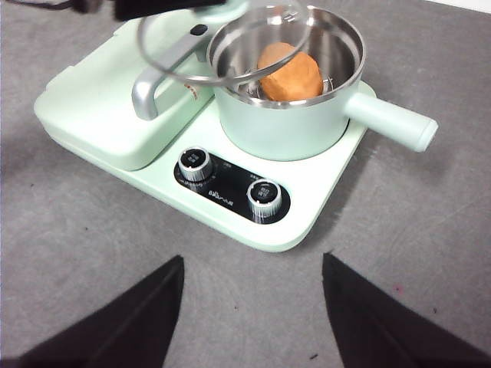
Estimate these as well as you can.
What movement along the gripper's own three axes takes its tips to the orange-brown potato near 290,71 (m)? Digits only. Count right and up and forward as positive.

[0.037, 0.051, 0.247]

